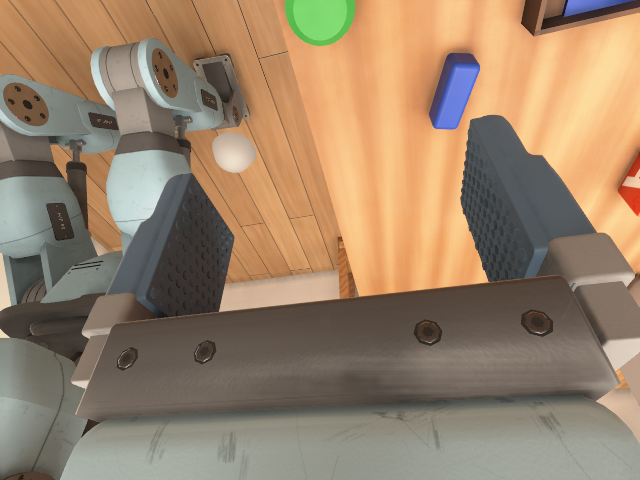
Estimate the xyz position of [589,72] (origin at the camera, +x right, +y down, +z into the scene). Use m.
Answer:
(0.197, -0.123, 0.251)

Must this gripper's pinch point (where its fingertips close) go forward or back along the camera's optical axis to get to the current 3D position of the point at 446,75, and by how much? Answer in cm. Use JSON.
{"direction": "forward", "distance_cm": 10.9}

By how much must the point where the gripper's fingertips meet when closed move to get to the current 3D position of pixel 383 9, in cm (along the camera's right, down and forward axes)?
(3.6, -12.9, 9.2)

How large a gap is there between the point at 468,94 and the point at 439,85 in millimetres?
22

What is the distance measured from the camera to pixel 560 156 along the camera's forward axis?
30.9cm

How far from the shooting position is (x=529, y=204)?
8.1 centimetres

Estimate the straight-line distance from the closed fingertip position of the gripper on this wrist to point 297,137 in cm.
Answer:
128.6

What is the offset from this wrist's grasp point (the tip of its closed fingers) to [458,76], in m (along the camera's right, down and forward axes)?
(0.089, -0.091, 0.102)

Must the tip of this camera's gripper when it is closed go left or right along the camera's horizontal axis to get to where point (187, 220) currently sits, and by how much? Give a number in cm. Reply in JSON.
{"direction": "left", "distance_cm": 4.9}

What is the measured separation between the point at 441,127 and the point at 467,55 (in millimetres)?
49

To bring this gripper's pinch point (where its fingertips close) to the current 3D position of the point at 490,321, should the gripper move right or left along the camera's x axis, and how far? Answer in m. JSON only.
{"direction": "right", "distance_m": 0.025}

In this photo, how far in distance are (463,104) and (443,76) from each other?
0.081ft

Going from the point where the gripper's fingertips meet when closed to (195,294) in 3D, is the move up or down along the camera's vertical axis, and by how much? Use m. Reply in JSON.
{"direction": "down", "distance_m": 0.038}

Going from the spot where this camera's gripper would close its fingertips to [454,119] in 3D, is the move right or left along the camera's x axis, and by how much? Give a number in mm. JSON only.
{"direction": "right", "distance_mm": 96}

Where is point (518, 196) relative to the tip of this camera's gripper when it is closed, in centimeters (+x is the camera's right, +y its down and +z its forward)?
(4.4, 0.9, -4.6)

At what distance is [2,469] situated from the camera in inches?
14.20

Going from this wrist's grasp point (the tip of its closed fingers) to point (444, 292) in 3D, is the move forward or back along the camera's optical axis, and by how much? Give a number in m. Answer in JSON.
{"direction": "back", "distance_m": 0.065}

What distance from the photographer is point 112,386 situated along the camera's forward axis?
69 mm

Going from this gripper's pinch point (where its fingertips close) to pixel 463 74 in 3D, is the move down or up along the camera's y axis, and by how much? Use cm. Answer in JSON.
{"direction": "up", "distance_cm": 9.2}

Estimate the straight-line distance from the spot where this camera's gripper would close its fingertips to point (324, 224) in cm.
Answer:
162.0
